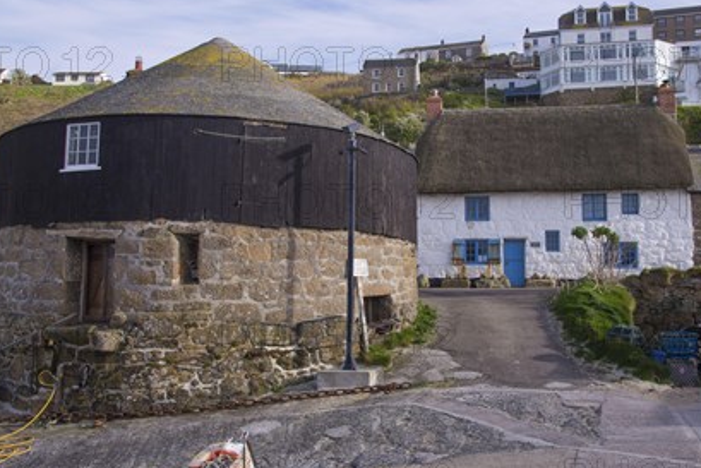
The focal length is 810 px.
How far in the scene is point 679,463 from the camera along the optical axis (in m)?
9.50

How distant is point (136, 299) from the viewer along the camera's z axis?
1545 cm

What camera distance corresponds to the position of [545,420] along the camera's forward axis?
11733 mm

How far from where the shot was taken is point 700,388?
14.8m

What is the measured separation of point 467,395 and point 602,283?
403 inches

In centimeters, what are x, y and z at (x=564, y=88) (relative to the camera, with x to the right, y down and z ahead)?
(2012, -1368, 7513)

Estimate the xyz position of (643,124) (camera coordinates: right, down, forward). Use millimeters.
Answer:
(11997, -4493, 32580)

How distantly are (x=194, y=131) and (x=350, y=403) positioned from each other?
6262 mm

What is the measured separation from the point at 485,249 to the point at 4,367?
750 inches

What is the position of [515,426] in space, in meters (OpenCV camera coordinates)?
(2.37, 2.77, 11.49)

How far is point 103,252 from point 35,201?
5.75ft

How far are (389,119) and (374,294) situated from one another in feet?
146

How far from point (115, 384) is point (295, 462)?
5.39 meters

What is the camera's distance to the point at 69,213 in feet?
52.9

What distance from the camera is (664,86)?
3503 centimetres

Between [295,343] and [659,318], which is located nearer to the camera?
[295,343]

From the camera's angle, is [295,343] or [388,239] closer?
[295,343]

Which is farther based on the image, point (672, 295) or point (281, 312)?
point (672, 295)

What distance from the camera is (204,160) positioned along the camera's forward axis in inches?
626

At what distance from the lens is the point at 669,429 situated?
11.2m

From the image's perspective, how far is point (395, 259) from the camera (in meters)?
18.7
